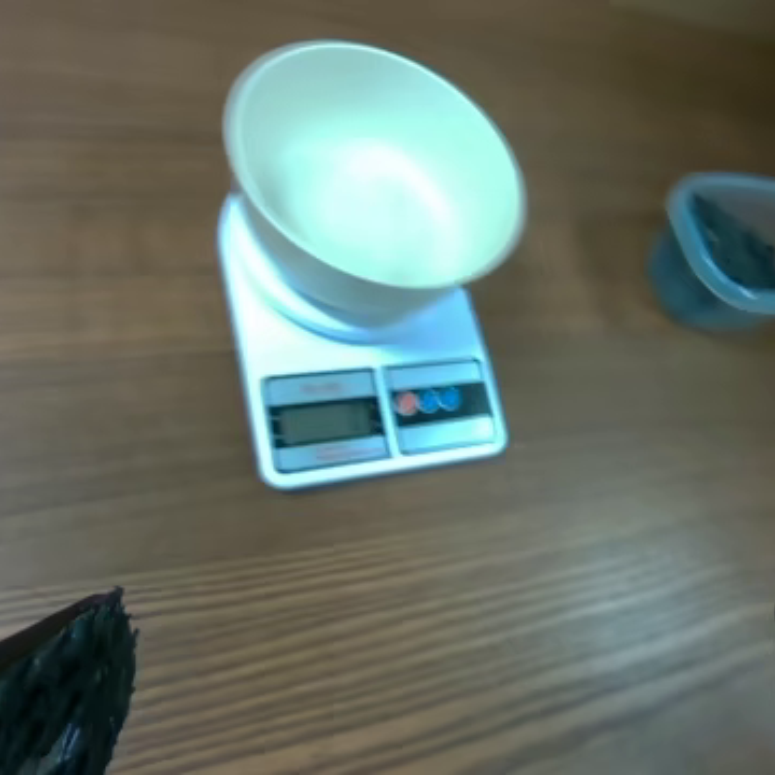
Give me the in-plane correction for aiming the gripper at the white bowl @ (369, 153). Report lengths in cm.
Depth aside, aligning with the white bowl needs a move of 6.6 cm left and 1.1 cm up.
So how far away from us is the white bowl in this picture (cm)?
The depth of the white bowl is 44.4 cm.
Which side would I find the white scale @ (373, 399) on relative to my fingers, left or right?
Relative to my fingers, the white scale is on my left.
Where along the depth axis is the white scale, counting from the camera (cm)?
From the viewpoint of this photo, the white scale is 41.0 cm away.
